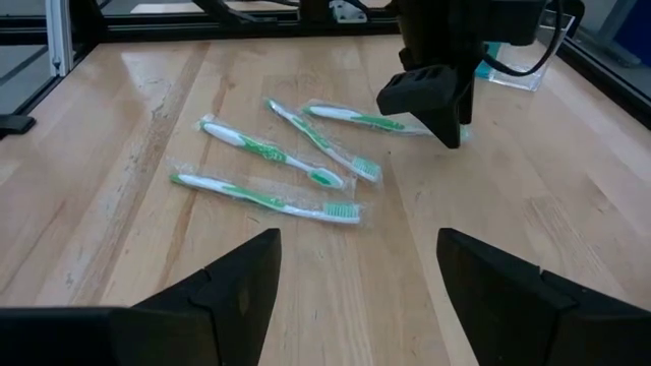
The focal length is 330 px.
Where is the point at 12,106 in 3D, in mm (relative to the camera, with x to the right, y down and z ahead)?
(-378, -94, 390)

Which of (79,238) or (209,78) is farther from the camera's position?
(209,78)

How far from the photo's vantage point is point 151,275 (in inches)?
9.44

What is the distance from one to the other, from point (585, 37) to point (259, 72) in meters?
3.097

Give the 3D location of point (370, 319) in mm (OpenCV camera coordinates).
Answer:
(29, 90, 218)

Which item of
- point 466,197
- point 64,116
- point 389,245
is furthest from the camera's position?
point 64,116

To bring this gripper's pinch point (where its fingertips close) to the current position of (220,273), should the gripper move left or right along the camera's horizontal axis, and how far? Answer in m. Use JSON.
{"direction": "left", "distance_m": 0.034}

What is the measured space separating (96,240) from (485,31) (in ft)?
1.138

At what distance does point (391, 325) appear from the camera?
21.5 centimetres

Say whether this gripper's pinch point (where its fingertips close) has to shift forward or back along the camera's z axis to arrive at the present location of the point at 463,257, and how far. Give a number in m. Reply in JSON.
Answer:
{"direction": "back", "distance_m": 0.020}

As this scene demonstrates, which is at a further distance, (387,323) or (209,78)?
(209,78)

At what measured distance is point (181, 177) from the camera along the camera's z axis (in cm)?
30.4

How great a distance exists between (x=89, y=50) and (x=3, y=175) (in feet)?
0.923

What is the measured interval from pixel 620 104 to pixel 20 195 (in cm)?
65.3

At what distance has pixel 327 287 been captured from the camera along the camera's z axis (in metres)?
0.234

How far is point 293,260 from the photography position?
0.249 meters

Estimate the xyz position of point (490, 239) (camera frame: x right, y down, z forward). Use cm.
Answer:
(13.1, 4.4, 26.2)

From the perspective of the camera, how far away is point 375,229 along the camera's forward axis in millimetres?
269

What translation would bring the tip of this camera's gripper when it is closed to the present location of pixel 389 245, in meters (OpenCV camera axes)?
(0.038, 0.030, 0.149)

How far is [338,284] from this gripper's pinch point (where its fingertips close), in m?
0.137

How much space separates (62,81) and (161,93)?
147mm

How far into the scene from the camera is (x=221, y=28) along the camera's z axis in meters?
0.519

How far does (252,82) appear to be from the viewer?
43.4 centimetres

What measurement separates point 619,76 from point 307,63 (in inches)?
15.81

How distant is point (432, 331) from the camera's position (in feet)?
0.695

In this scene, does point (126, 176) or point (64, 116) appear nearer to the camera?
point (126, 176)

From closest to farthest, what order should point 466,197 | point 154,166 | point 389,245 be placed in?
point 389,245 → point 466,197 → point 154,166
